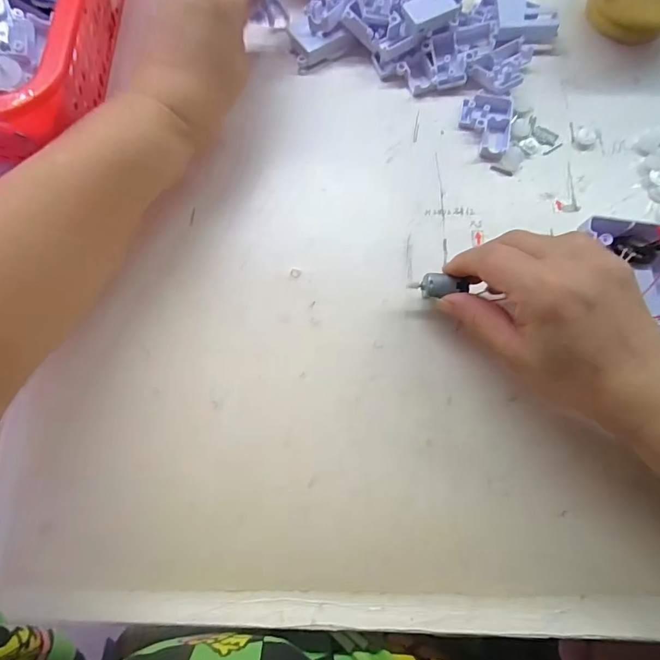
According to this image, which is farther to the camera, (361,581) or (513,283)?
(361,581)

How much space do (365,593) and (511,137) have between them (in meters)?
0.323

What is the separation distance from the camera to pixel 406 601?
0.800 ft

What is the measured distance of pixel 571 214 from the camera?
0.306 m

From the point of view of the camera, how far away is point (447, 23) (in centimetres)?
32.1

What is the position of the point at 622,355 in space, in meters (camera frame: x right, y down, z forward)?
(0.136, 0.012, 0.202)

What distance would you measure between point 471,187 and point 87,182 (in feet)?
0.813

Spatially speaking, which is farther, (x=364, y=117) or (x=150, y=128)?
(x=364, y=117)

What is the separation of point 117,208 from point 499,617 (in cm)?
31.9

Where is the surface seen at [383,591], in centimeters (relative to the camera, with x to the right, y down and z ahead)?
(3.1, 14.9, 24.6)

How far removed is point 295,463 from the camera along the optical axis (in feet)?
0.876

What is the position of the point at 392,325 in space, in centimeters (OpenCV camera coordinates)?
(4.1, -0.3, 28.8)

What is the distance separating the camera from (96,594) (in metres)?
0.246

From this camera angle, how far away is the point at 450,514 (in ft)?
0.841

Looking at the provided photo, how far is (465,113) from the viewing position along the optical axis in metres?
0.324

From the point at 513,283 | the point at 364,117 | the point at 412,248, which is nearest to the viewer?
the point at 513,283

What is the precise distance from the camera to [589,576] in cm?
24.2

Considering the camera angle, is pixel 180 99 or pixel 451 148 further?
pixel 451 148

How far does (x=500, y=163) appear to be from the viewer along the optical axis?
1.031 ft

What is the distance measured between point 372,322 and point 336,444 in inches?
3.25

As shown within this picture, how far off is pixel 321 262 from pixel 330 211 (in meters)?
0.040

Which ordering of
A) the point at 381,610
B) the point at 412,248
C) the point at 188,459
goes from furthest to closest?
the point at 412,248, the point at 188,459, the point at 381,610

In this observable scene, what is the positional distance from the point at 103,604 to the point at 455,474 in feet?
0.704
